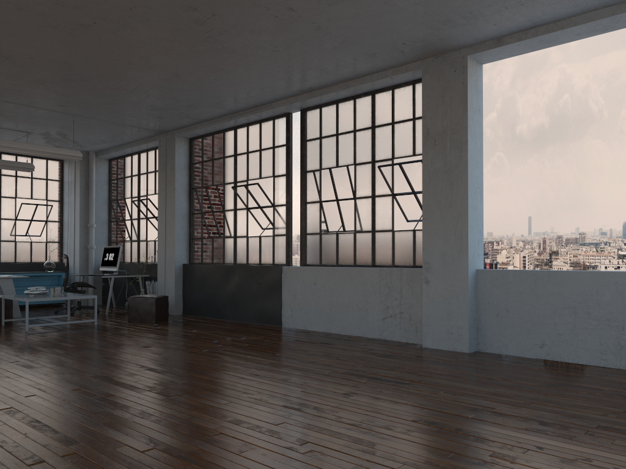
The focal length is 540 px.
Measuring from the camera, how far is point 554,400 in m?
3.83

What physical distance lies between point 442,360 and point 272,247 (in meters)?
3.67

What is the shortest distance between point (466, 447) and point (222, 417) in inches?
58.3

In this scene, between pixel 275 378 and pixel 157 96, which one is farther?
pixel 157 96

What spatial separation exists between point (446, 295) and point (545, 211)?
28.1 meters

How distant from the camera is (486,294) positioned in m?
5.80

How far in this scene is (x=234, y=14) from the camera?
5.02 metres

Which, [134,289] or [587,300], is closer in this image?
[587,300]

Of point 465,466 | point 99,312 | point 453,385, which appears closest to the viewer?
point 465,466

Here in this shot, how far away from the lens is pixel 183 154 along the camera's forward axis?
9677mm

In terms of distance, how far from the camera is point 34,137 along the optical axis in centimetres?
1015

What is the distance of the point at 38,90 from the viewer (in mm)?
7300

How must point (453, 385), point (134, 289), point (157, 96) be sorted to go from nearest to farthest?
point (453, 385), point (157, 96), point (134, 289)

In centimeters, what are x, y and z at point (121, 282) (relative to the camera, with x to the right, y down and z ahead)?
(-392, 67, 1111)

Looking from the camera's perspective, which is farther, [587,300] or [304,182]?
[304,182]

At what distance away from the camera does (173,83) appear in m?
6.99

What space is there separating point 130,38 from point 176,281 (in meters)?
4.86

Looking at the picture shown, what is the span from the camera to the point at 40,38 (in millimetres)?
5569

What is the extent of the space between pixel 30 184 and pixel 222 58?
7.33m

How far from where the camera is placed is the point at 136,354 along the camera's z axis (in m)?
5.64

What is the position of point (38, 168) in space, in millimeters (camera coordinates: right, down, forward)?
(-5870, -1727, 11576)

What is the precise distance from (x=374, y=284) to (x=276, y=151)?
277 centimetres

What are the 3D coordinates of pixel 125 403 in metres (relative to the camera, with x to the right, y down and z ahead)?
(-1.30, 1.07, 3.75)
